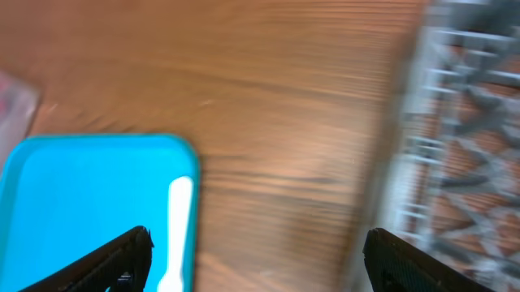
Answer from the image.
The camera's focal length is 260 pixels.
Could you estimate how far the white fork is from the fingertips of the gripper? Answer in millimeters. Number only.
236
